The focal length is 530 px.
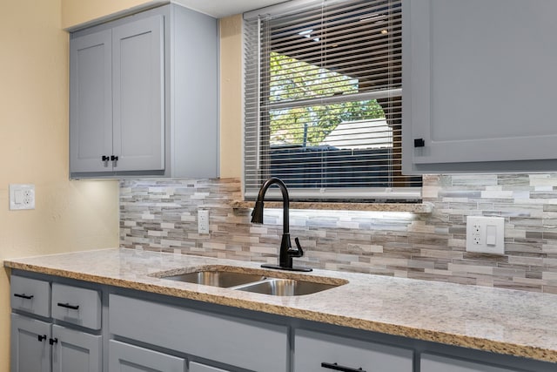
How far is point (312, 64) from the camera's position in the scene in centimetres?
244

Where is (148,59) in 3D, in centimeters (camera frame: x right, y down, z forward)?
(-62, -60, 255)

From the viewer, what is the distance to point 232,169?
8.79ft

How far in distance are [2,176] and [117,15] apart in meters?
0.98

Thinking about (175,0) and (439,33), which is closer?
(439,33)

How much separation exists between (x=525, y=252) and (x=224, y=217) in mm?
1422

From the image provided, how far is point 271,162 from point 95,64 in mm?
1086

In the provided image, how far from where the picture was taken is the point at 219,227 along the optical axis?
2.72m

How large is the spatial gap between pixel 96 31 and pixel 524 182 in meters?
2.20

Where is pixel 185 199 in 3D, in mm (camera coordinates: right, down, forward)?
(-496, 74, 2859)

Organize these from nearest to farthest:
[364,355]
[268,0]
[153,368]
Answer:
[364,355] → [153,368] → [268,0]

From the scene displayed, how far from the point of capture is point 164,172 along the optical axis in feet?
8.21

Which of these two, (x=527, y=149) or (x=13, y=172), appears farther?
(x=13, y=172)

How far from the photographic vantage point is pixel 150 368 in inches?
79.5

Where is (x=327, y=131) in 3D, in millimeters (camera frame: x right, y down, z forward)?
(219, -240, 2383)

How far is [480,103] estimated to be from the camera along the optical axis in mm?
1594

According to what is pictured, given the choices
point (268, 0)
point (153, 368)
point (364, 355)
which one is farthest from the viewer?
point (268, 0)

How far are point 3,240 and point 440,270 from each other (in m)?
2.06

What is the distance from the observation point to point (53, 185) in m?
2.86

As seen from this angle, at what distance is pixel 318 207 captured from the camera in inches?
89.7

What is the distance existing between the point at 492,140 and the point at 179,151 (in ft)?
4.72

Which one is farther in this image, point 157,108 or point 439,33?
point 157,108

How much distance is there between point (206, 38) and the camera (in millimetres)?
2674
